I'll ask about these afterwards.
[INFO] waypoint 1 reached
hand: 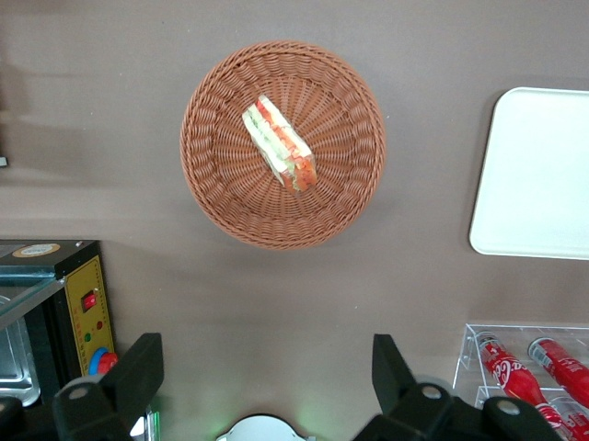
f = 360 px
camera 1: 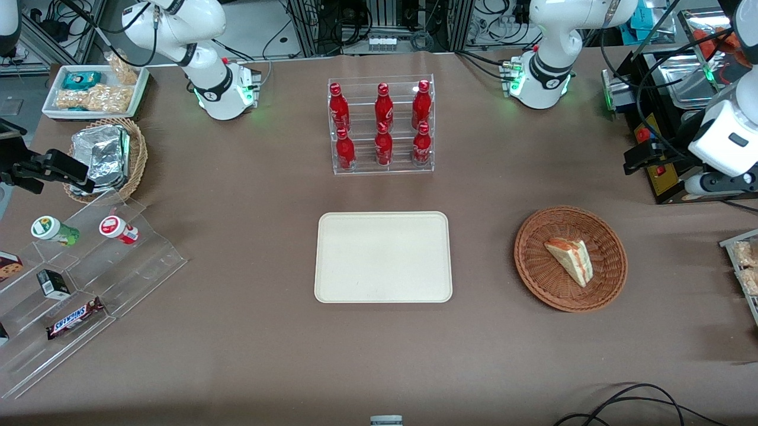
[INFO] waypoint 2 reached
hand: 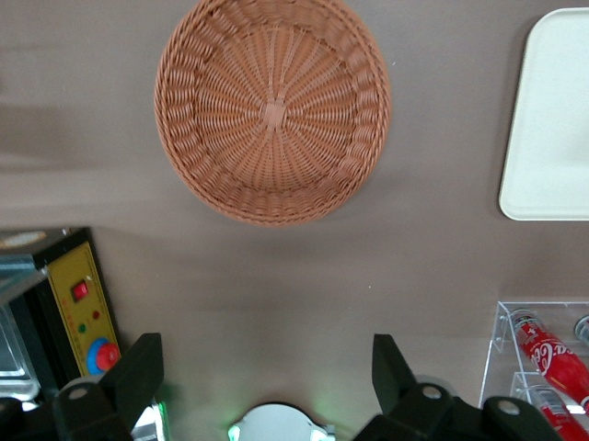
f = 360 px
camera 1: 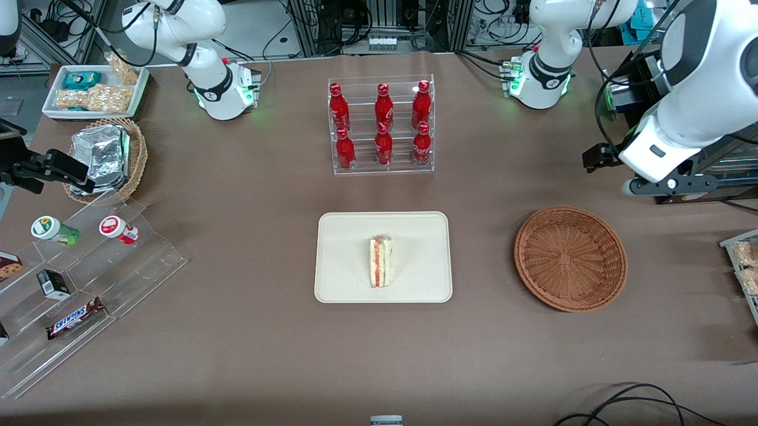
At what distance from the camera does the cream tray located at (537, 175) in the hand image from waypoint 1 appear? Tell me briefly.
Close to 22.4 inches.
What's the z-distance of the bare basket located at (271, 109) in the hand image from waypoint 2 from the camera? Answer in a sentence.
That's 19.0 inches.
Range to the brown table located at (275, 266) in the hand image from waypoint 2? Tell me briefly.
Estimated at 22.6 inches.
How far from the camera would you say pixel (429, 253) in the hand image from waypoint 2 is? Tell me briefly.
21.5 inches or so.
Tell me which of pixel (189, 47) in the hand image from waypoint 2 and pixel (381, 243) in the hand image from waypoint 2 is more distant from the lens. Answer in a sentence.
Pixel (381, 243) in the hand image from waypoint 2 is the more distant one.
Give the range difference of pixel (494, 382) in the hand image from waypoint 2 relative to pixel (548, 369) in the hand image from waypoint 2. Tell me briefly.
Roughly 5.9 inches.
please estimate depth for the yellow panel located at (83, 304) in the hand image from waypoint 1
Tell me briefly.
Roughly 21.8 inches from the viewpoint.
